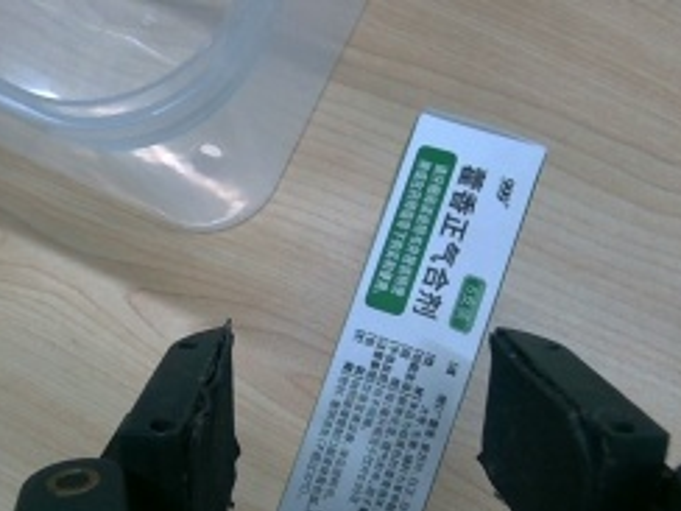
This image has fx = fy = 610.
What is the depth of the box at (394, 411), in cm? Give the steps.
Actual size ≈ 2.6 cm
Edges: (325, 386), (451, 432)
Size in pixels = √((451 - 325)² + (432 - 386)²) = 134 px
Depth = focal length × actual size / size in pixels = 610 × 2.6 / 134 = 11.8 cm
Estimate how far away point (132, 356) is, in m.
0.220
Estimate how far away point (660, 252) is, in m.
0.213
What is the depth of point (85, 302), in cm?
22.3
